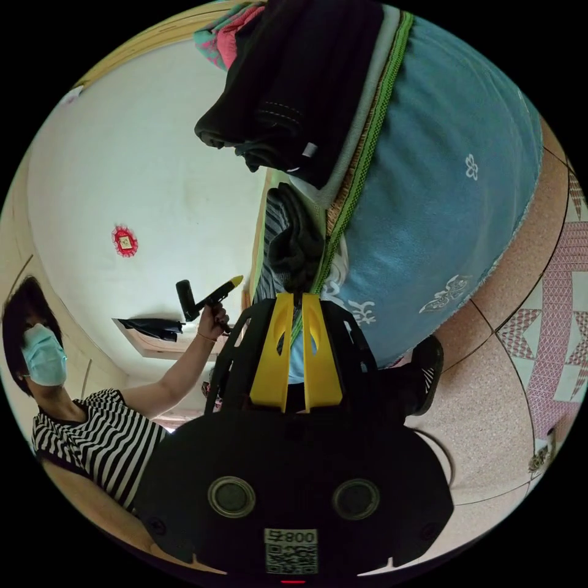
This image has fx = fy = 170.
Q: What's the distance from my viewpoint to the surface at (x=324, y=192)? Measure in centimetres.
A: I'd say 17 cm.
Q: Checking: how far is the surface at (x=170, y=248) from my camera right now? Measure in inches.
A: Maybe 49 in.
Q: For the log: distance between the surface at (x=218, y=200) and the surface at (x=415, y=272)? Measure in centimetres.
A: 137 cm or so.
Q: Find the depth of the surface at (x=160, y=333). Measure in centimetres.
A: It's about 175 cm away.
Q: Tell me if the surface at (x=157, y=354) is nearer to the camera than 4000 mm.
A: Yes
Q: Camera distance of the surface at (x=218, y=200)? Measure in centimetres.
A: Estimated at 110 cm.
